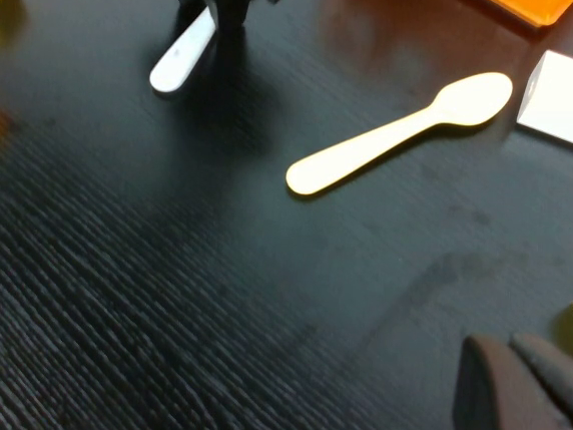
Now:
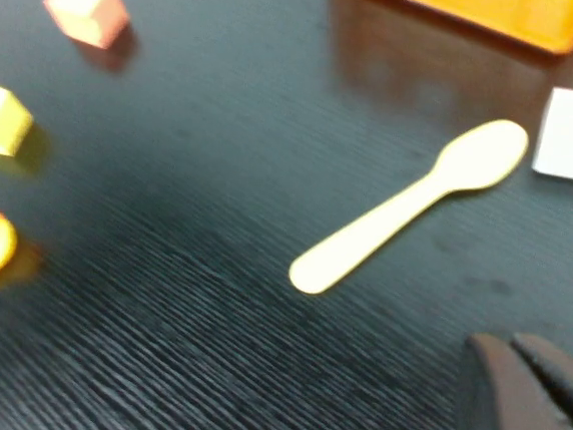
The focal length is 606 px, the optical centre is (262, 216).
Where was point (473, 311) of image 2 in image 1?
[454, 234]
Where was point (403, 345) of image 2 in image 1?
[386, 255]
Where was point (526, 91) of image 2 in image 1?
[514, 56]
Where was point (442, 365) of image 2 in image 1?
[421, 277]
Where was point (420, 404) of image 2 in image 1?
[398, 309]
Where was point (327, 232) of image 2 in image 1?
[322, 144]
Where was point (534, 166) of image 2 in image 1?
[519, 120]
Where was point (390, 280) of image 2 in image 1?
[379, 196]
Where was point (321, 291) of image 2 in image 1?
[312, 196]
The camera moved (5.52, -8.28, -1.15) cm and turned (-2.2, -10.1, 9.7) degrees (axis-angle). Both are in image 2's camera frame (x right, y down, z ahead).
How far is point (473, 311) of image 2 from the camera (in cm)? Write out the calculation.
Match in image 1: (454, 234)
Lens distortion: small
With the camera's turn undone = (454, 234) rotated by (2.2, 10.1, -9.7) degrees = (578, 167)
Shift in y = 167 − 311 = -144 px
Pixels from centre = 167 − 216 = -49 px
Depth = (focal length × move down − pixels from centre × move ahead) ÷ shift = (606 × (-8.28) − (-49) × (-1.15)) ÷ (-144) = (-5017.68 − 56.35) ÷ (-144) = -5074.03 ÷ (-144) = 35.2 cm
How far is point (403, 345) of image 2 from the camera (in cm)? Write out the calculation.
Match in image 1: (386, 255)
Lens distortion: small
With the camera's turn undone = (386, 255) rotated by (2.2, 10.1, -9.7) degrees = (505, 201)
Shift in y = 201 − 345 = -144 px
Pixels from centre = 201 − 216 = -15 px
Depth = (focal length × move down − pixels from centre × move ahead) ÷ shift = (606 × (-8.28) − (-15) × (-1.15)) ÷ (-144) = (-5017.68 − 17.25) ÷ (-144) = -5034.93 ÷ (-144) = 35.0 cm
